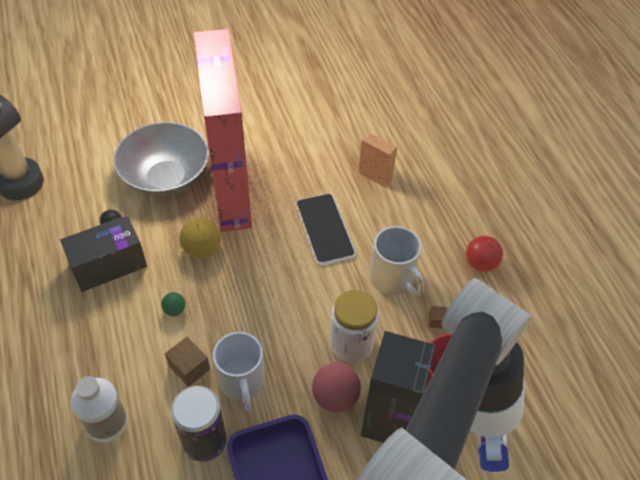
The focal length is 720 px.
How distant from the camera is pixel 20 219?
131.1cm

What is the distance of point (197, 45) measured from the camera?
46.07 inches

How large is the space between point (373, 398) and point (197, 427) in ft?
0.777

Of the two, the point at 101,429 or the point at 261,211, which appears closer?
the point at 101,429

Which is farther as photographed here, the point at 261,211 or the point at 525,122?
the point at 525,122

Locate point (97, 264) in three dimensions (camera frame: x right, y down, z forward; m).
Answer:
(-0.365, 0.040, 1.187)

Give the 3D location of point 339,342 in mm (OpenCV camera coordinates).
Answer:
(30, 157, 1111)

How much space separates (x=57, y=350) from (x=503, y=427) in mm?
717

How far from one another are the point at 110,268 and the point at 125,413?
0.843 ft

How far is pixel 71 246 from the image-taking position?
46.83 inches

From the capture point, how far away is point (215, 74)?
3.706ft

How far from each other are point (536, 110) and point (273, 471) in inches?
36.33

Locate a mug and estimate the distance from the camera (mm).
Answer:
[239,360], 1149 mm

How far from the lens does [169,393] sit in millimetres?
1117

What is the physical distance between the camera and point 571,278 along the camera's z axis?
1261mm

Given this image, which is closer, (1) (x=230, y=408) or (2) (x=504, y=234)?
(1) (x=230, y=408)

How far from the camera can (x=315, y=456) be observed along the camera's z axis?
102.8 centimetres

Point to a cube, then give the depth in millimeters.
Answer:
[436, 316], 1179 millimeters

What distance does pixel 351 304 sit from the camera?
108.3 cm
